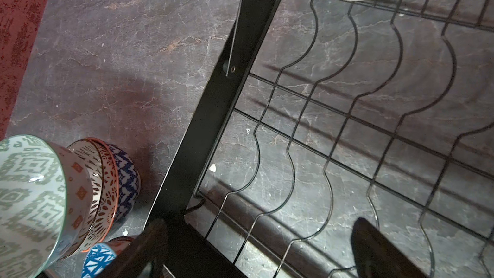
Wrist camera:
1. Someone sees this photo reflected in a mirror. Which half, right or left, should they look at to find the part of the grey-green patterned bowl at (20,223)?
Right.
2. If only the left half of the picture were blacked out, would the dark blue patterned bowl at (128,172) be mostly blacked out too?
Yes.
